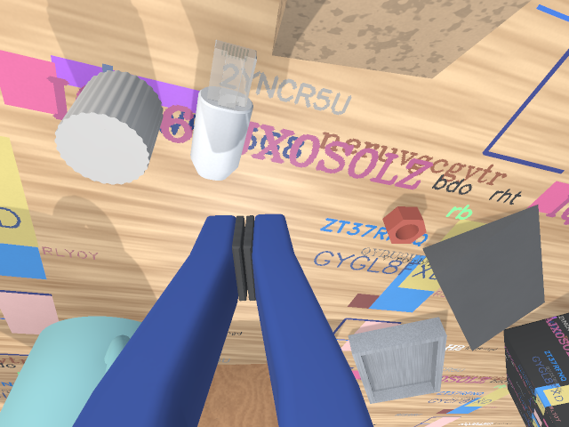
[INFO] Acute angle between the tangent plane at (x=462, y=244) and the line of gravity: 0°
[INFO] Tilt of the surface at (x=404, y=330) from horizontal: 90°
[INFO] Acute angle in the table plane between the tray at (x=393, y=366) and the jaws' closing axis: 75°
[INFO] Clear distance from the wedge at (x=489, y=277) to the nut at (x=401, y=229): 0.020m
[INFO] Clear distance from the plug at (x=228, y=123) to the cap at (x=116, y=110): 0.010m
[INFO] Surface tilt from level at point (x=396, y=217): 90°
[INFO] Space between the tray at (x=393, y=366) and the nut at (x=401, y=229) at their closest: 0.101m
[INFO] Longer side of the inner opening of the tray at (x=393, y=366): 0.108m
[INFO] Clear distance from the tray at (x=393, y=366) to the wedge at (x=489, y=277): 0.010m
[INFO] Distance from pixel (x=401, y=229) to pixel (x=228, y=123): 0.100m
